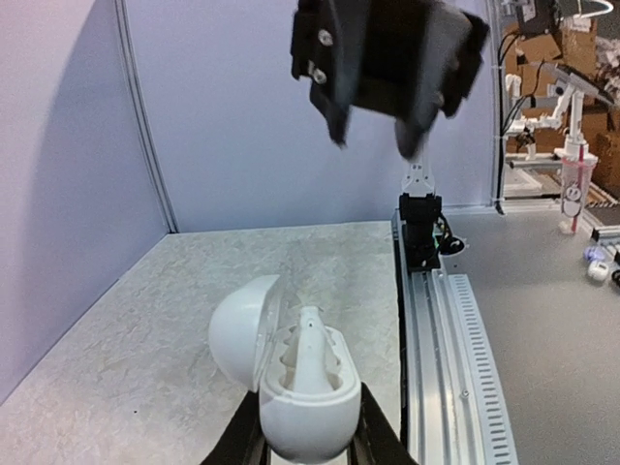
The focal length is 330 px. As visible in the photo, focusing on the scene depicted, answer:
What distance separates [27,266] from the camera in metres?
0.529

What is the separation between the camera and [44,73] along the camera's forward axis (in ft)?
1.802

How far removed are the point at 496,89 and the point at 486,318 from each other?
1.871 feet

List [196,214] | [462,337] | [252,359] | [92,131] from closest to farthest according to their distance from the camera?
[252,359], [462,337], [92,131], [196,214]

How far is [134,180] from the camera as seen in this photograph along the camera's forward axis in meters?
0.905

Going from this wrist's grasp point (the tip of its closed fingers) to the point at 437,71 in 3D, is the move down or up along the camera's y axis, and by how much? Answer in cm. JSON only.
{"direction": "up", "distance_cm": 11.3}

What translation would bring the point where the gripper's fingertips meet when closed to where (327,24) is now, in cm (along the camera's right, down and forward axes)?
(1.0, -15.3, 4.9)

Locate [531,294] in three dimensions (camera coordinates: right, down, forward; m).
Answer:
(0.405, 0.121, 0.495)

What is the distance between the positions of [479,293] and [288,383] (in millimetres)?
570

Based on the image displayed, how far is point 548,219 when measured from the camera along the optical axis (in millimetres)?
713

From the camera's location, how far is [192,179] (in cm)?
98.9

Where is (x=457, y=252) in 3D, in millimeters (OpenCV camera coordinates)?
(326, 53, 665)

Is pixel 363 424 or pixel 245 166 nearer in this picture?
pixel 363 424

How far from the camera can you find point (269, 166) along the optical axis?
0.922 meters

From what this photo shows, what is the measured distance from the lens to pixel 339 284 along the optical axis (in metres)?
0.640

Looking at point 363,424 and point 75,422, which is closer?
point 363,424

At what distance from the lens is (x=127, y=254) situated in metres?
0.858

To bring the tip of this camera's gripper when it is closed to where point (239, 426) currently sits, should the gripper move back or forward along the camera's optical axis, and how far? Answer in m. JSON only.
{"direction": "back", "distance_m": 0.026}

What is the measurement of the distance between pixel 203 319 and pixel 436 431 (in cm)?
45.1

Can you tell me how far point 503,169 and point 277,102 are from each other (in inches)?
25.00

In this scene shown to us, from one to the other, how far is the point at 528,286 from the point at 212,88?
0.909 m

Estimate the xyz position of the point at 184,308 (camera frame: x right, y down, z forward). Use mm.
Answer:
(-253, 166, 635)

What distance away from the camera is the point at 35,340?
520 mm

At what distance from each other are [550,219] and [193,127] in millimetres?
1042

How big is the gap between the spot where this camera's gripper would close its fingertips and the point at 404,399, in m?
0.362

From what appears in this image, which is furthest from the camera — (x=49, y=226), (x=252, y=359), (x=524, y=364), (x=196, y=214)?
(x=196, y=214)
